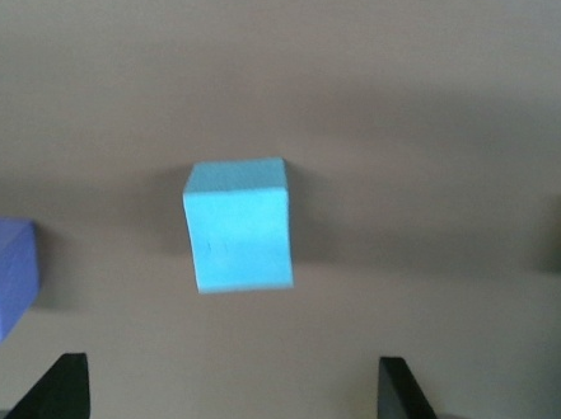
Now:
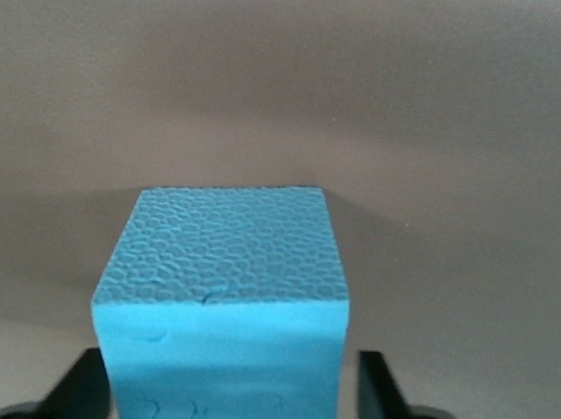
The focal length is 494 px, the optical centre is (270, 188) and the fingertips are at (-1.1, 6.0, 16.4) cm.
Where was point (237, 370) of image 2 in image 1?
[243, 225]
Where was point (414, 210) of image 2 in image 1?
[330, 167]
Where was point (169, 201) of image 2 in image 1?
[208, 165]
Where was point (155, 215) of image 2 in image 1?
[203, 170]
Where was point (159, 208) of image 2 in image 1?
[204, 168]
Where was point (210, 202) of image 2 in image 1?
[227, 165]
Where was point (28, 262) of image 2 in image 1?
[136, 205]
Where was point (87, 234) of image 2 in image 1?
[167, 187]
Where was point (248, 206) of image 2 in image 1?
[246, 165]
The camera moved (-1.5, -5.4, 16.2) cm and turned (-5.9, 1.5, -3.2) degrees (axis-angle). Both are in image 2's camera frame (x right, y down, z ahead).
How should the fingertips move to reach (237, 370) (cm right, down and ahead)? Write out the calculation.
Match in image 1: (243, 225)
Lens distortion: small
Without the rotation = (243, 225) rotated by (5.9, -1.5, 3.2) degrees = (229, 172)
Disparity in y = 172 - 370 = -198 px
Pixels from centre = 172 - 188 = -16 px
Depth = (focal length * move down - pixels from centre * move ahead) / disparity = (494 * (-5.4) - (-16) * 16.2) / (-198) = (-2667.6 - (-259.2)) / (-198) = -2408.4 / (-198) = 12.2 cm
Right of the camera = (x - centre x) * depth / focal length = (237 - 270) * 12.2 / 494 = -0.8 cm
Down from the camera = (y - centre y) * depth / focal length = (370 - 188) * 12.2 / 494 = 4.5 cm
Offset = (right, down, depth) - fingertips = (-0.8, 4.5, 12.2) - (-1.1, 6.0, 16.4) = (0.3, -1.5, -4.2) cm
Is that point where the fingertips would close? no
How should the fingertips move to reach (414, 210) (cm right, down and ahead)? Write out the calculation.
Match in image 1: (330, 167)
Lens distortion: small
Without the rotation = (330, 167) rotated by (5.9, -1.5, 3.2) degrees = (320, 119)
Disparity in x = 320 - 414 = -94 px
Pixels from centre = 320 - 270 = 50 px
Depth = (focal length * move right - pixels from centre * move ahead) / disparity = (494 * (-1.5) - 50 * 16.2) / (-94) = (-741 - 810) / (-94) = -1551 / (-94) = 16.5 cm
Right of the camera = (x - centre x) * depth / focal length = (414 - 270) * 16.5 / 494 = 4.8 cm
Down from the camera = (y - centre y) * depth / focal length = (210 - 188) * 16.5 / 494 = 0.7 cm
Offset = (right, down, depth) - fingertips = (4.8, 0.7, 16.5) - (-1.1, 6.0, 16.4) = (5.9, -5.3, 0.1) cm
Is that point where the fingertips would close? no
